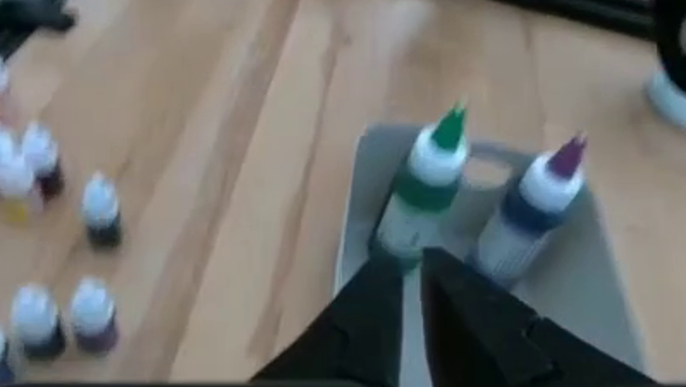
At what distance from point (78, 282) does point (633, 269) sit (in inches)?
13.93

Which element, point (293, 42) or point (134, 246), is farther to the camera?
point (293, 42)

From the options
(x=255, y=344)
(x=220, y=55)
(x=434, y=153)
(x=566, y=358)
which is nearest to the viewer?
(x=566, y=358)

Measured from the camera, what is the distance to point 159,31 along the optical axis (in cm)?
46.0

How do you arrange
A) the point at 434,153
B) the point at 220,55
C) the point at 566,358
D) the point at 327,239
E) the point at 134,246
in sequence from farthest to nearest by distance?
the point at 220,55 > the point at 327,239 > the point at 134,246 > the point at 434,153 > the point at 566,358

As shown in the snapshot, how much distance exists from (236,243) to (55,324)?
0.108 meters

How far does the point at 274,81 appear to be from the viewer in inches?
17.62

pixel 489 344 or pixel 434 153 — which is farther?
pixel 434 153

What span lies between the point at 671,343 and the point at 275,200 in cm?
26.7

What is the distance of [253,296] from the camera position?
0.317 m

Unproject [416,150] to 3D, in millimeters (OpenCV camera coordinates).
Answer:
(37, -22, 280)

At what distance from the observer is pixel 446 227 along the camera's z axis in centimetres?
36.2

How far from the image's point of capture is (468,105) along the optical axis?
478 mm

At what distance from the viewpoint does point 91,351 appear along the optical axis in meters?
0.277

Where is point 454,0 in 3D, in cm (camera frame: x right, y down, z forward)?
(12.2, -21.0, 59.9)

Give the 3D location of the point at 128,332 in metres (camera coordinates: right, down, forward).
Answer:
(-0.109, 0.070, 0.289)

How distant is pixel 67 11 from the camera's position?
17.85 inches

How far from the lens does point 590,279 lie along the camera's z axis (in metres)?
0.287

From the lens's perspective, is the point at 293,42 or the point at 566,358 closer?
the point at 566,358

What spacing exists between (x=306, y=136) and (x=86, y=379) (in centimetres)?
21.4

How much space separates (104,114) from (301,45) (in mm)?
180

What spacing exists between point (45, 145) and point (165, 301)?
0.108 m

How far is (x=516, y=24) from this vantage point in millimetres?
591
